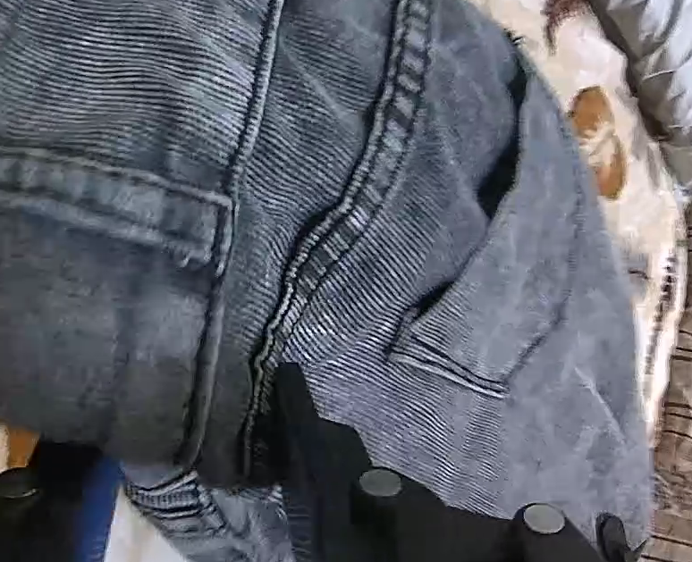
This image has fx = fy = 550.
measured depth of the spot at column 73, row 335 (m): 0.094
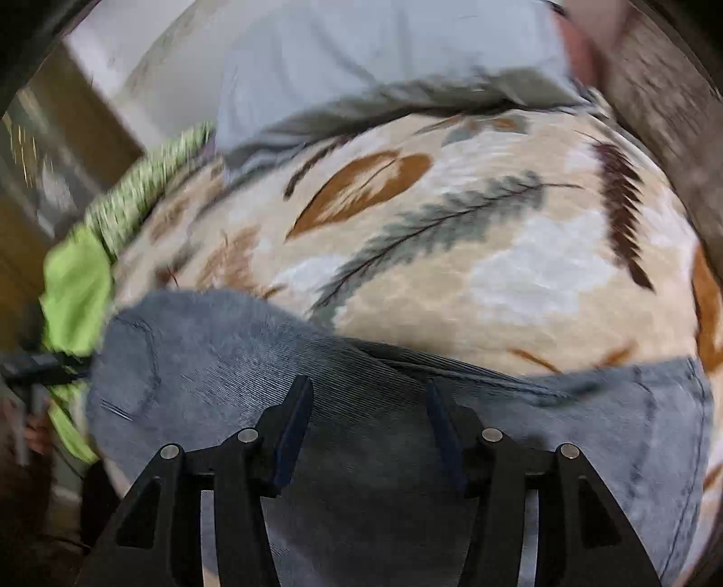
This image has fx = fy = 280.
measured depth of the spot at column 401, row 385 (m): 0.131
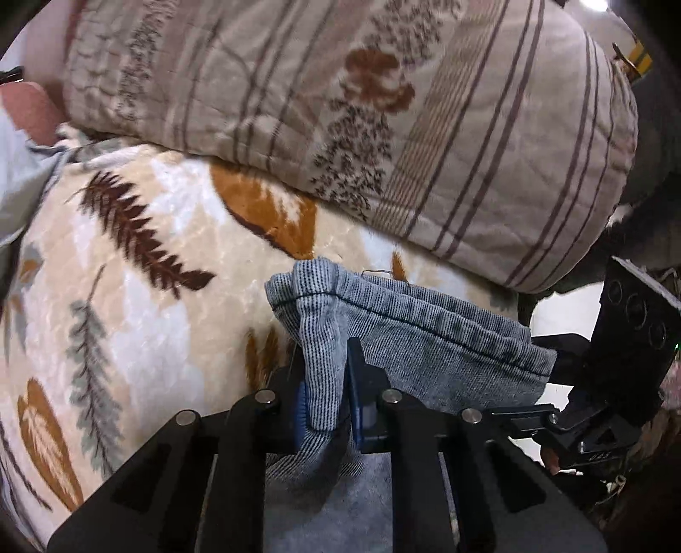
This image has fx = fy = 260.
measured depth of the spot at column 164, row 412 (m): 0.143
